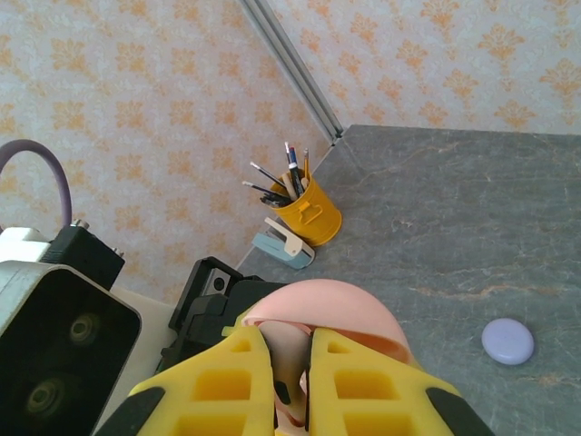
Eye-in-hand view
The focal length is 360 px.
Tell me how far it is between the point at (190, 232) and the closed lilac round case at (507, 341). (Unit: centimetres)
59.2 cm.

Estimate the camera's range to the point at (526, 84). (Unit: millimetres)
500 mm.

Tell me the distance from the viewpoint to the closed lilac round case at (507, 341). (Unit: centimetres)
37.8 cm.

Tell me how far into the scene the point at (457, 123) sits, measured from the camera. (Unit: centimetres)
63.8 cm.

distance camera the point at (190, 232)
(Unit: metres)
0.750 m.

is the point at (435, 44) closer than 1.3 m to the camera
Yes.

